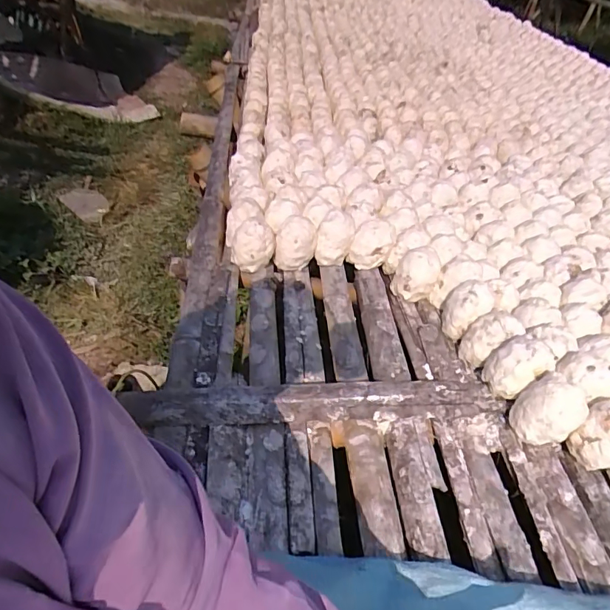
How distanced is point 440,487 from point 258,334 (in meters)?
0.366

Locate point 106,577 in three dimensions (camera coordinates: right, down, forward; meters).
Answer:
(-0.095, 0.130, 0.222)

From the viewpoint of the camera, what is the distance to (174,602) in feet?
0.871

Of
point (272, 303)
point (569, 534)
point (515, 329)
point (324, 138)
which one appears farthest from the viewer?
point (324, 138)

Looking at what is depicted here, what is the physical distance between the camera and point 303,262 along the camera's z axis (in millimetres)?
925

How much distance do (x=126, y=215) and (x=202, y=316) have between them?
4.807 ft

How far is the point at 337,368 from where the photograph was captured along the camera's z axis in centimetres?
77.2

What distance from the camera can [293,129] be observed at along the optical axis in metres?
1.360

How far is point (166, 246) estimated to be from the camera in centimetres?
195.0

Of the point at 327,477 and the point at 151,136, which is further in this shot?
the point at 151,136

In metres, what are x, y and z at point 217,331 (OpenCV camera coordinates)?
(-0.141, 0.043, 0.748)

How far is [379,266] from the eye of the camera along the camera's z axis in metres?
0.959

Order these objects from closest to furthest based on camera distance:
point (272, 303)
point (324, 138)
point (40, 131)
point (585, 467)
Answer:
1. point (585, 467)
2. point (272, 303)
3. point (324, 138)
4. point (40, 131)

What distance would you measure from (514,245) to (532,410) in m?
0.460

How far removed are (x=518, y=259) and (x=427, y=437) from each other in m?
0.489

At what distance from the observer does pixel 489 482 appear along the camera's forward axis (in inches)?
25.18

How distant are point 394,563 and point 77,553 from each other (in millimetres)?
427

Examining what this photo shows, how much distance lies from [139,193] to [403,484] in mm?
1867

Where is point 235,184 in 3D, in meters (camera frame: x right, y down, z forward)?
(-0.154, -0.265, 1.026)

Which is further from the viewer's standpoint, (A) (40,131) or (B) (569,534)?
(A) (40,131)

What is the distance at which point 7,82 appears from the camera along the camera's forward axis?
2058mm

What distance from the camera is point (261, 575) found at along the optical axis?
0.315 meters

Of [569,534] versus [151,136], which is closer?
[569,534]
